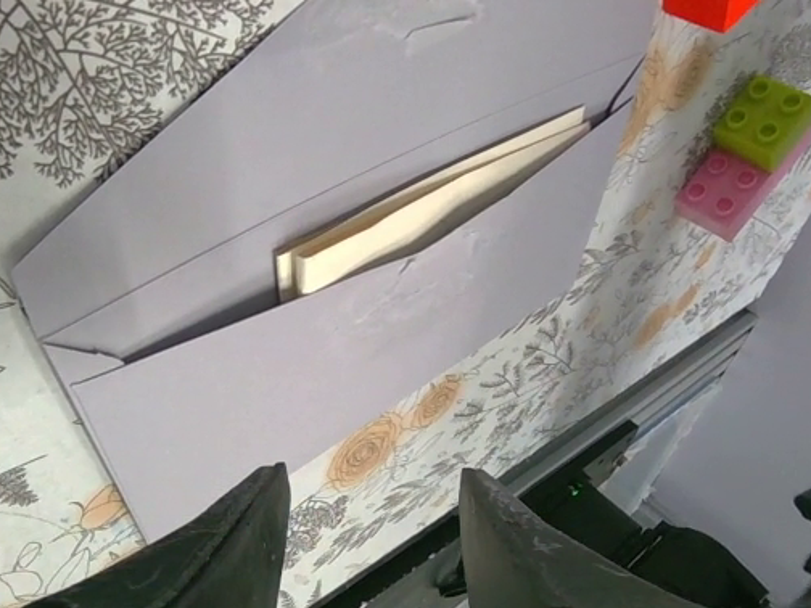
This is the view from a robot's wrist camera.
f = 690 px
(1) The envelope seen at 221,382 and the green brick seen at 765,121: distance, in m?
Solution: 0.288 meters
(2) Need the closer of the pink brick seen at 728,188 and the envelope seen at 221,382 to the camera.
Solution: the envelope
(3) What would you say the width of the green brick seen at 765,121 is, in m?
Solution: 0.036 meters
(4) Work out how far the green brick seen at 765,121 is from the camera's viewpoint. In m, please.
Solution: 0.323 meters
